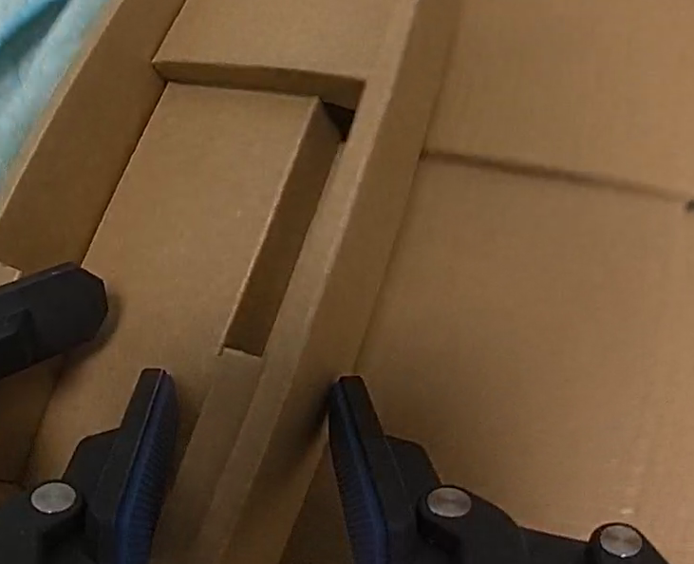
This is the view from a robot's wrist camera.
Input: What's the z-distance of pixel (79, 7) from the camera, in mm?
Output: Depth: 331 mm.
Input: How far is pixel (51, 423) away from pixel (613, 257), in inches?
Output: Somewhere around 6.7 in.
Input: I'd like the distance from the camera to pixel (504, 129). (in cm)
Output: It's 19.4 cm away.
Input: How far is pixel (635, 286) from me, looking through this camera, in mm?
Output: Looks like 165 mm.
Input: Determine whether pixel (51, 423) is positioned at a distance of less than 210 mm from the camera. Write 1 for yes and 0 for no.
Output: 1
